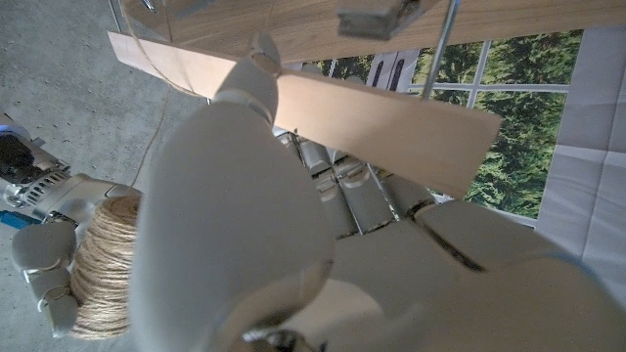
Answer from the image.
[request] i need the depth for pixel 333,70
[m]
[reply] The camera is 0.60 m from pixel 333,70.
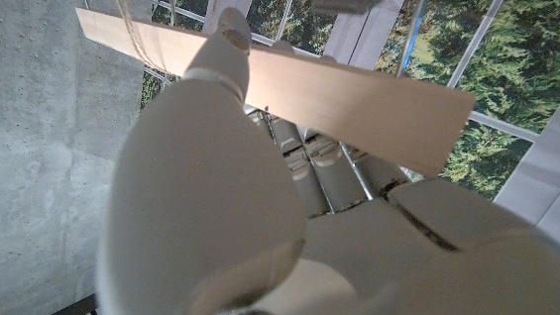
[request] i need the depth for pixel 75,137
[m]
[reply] The camera is 0.78 m from pixel 75,137.
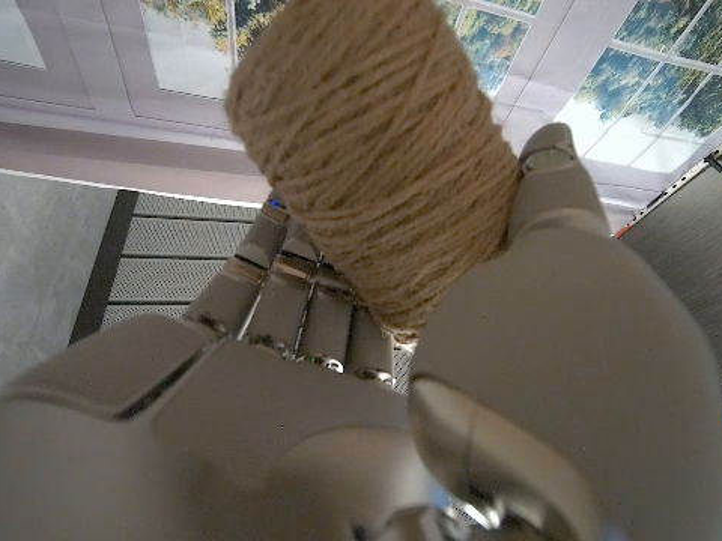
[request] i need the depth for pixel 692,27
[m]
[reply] The camera is 0.57 m from pixel 692,27.
